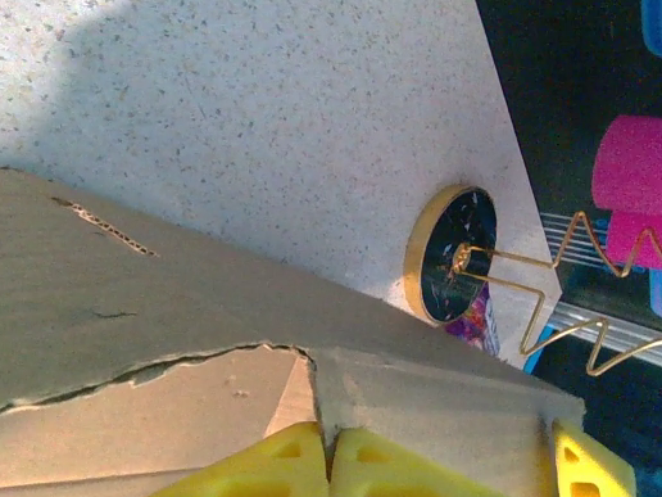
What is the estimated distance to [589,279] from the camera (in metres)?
0.794

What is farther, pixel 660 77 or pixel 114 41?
pixel 660 77

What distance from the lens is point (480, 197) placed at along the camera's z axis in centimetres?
54.9

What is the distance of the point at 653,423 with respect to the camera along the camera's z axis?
29.78 inches

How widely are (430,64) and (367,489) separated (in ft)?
1.491

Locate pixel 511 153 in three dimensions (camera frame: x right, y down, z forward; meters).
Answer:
(0.220, -0.115, 0.617)

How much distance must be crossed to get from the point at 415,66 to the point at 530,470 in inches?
14.09

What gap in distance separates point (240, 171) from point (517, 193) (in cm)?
43.4

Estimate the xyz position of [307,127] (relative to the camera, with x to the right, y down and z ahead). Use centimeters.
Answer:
(-1.8, -9.0, 38.0)

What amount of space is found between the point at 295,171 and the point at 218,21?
0.381 ft

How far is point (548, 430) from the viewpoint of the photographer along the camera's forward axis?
204 millimetres

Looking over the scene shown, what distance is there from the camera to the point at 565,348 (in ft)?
2.890

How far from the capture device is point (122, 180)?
0.290 m

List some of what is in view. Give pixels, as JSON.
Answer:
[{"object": "paper box", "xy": [105, 285]}]

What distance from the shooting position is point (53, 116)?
25.8cm

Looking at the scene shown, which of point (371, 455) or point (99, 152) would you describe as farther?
point (99, 152)

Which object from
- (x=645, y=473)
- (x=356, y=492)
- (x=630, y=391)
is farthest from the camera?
(x=630, y=391)

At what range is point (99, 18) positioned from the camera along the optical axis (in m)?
0.263
